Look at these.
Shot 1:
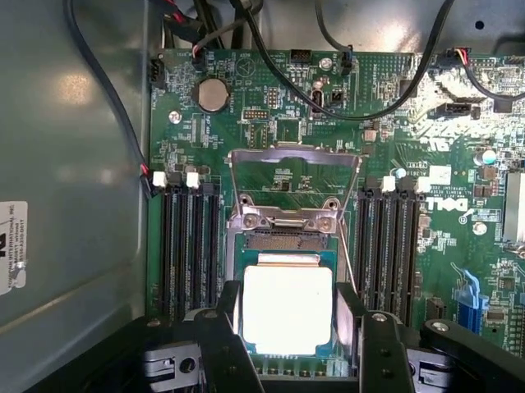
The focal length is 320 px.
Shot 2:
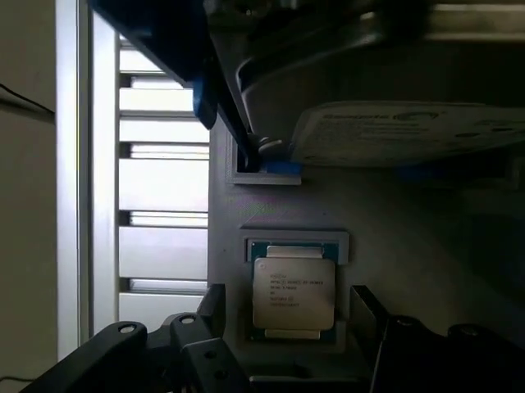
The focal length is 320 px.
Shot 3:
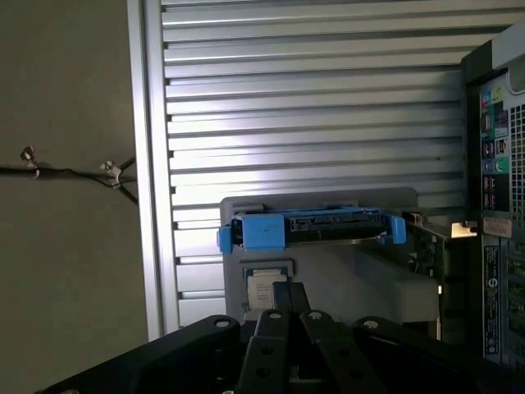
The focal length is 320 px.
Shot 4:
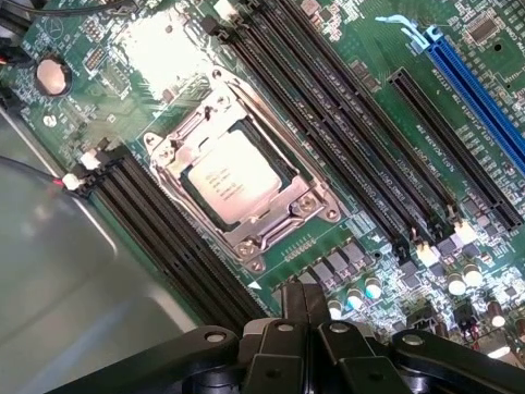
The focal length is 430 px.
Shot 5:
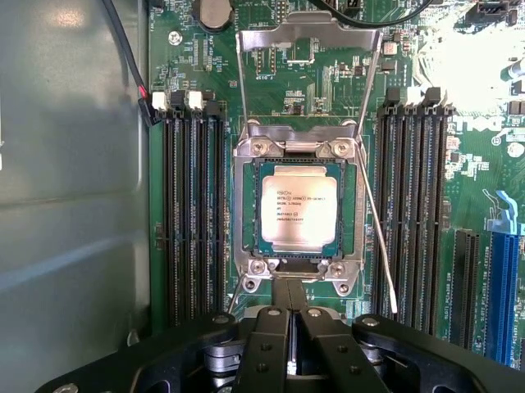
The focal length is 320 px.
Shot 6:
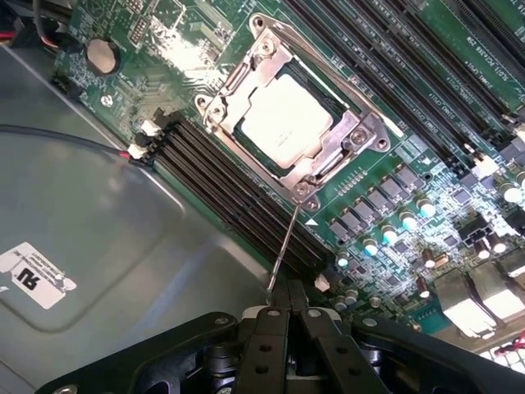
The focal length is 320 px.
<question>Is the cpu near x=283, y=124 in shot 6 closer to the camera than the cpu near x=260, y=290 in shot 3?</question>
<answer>Yes</answer>
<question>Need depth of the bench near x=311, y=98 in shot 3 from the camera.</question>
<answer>Approximately 354 mm</answer>
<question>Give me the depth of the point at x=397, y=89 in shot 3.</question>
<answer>Approximately 353 mm</answer>
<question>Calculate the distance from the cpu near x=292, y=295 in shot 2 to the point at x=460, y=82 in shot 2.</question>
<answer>Approximately 137 mm</answer>
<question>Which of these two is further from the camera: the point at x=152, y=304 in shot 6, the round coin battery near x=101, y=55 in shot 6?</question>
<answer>The round coin battery near x=101, y=55 in shot 6</answer>
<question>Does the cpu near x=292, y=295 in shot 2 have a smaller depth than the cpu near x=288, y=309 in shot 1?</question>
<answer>No</answer>
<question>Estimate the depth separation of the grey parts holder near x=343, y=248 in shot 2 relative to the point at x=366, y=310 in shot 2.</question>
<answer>Approximately 45 mm</answer>
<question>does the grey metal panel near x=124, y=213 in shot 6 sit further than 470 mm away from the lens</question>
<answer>No</answer>
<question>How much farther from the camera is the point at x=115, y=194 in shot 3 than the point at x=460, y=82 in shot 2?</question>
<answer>1123 mm</answer>
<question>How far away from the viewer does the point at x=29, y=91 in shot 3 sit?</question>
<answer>Approximately 1183 mm</answer>
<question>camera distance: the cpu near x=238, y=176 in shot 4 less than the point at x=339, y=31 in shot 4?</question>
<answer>No</answer>
